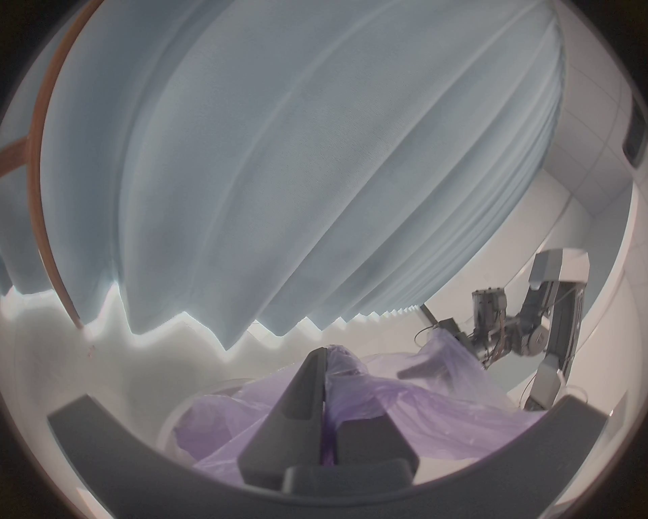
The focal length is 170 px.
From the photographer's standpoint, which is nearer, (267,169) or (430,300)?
(267,169)

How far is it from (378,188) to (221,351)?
54.1 centimetres

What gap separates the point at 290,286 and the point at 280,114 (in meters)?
0.361

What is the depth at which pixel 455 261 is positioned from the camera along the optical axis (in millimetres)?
1196

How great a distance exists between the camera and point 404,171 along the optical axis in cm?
30.1

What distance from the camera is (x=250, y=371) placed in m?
0.404

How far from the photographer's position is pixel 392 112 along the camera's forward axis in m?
0.171

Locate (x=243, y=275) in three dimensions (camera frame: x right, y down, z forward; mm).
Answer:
(-140, 29, 288)

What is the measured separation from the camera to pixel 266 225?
24.7cm

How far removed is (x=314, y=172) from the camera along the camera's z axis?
21.3 cm

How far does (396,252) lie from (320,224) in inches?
14.09

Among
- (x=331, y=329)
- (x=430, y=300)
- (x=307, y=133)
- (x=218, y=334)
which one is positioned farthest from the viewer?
(x=430, y=300)

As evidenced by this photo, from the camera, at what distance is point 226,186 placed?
0.211 m

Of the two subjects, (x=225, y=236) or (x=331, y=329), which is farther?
(x=331, y=329)

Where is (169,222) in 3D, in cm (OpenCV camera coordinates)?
(-18.8, -4.4, 16.9)

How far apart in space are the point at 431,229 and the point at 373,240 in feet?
0.771

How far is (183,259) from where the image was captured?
23.8cm

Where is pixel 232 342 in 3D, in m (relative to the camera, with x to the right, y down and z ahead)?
(-0.218, 0.198, 0.363)

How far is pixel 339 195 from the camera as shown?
8.75 inches

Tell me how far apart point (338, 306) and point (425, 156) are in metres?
0.528

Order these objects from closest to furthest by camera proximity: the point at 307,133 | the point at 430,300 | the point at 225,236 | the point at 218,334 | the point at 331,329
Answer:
the point at 307,133
the point at 225,236
the point at 218,334
the point at 331,329
the point at 430,300

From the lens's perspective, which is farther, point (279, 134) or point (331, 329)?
point (331, 329)

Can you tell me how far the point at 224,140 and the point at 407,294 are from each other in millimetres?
1220
